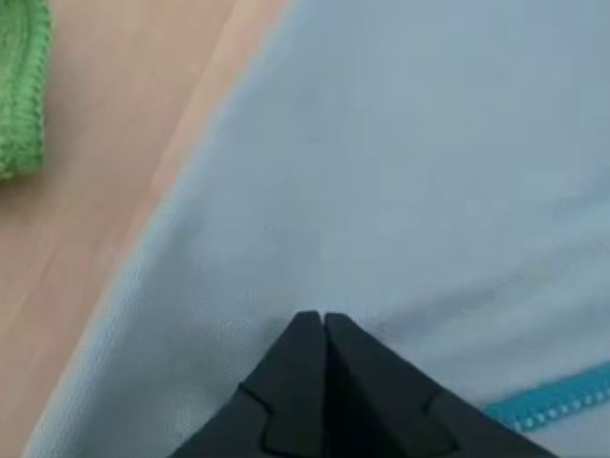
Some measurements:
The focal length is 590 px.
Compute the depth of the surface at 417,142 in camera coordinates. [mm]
about 135 millimetres
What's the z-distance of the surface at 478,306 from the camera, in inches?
about 5.0 inches
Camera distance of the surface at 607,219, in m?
about 0.139 metres
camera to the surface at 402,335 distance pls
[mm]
about 123 millimetres
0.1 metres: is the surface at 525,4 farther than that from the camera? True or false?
true
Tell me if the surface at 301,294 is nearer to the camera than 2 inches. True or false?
false
